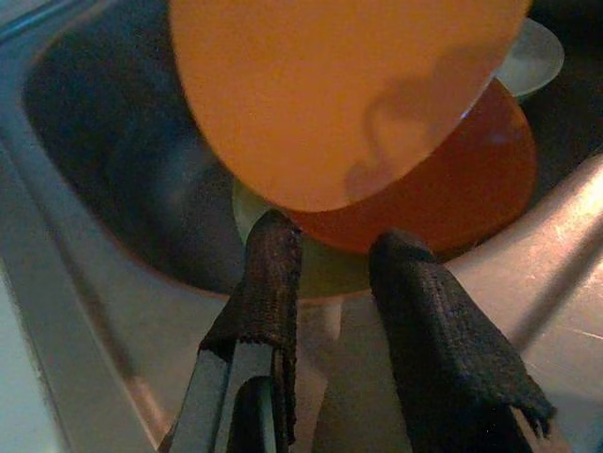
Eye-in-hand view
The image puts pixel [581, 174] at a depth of 11.5 cm.
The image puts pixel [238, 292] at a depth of 7.3 cm.
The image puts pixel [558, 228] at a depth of 10.5 cm.
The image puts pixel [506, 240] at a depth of 10.7 cm.
